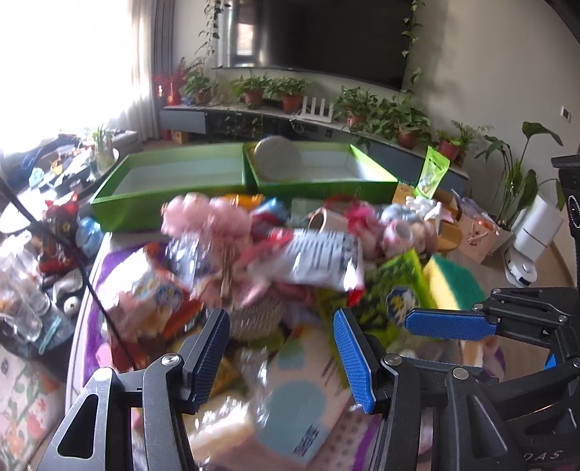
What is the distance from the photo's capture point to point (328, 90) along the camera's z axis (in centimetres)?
152.4

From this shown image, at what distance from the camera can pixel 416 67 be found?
45.11 inches

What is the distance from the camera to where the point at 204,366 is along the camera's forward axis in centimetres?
7.5

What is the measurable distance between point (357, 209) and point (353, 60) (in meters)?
1.561

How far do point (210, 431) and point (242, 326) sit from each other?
93 millimetres

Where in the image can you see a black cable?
(50,234)

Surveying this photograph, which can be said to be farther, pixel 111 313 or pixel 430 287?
pixel 430 287

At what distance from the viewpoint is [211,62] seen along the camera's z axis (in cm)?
174.4

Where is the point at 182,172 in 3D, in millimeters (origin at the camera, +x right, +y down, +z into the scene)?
(-240, -145, 497)

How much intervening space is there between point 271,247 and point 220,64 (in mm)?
2265

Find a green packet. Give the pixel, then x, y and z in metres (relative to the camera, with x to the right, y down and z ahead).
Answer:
(395, 293), at (0.106, 0.057, 0.222)

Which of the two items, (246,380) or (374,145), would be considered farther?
(374,145)

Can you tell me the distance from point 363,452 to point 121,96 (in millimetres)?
2910

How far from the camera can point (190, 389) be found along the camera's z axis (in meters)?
0.063

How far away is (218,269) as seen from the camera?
0.673 feet

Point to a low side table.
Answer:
(15, 341)

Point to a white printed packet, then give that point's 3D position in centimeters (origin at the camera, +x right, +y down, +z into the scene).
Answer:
[324, 261], at (3.0, 2.3, 20.8)

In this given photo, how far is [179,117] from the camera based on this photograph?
1959mm

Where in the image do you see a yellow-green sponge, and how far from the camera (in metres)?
(453, 281), 0.195 metres

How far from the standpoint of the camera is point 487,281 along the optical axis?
42.36 inches

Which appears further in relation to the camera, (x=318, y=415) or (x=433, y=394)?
(x=318, y=415)

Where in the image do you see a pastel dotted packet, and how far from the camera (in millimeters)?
(301, 394), 180 millimeters

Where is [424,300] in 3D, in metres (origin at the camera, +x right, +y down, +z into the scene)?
(0.141, 0.066, 0.217)
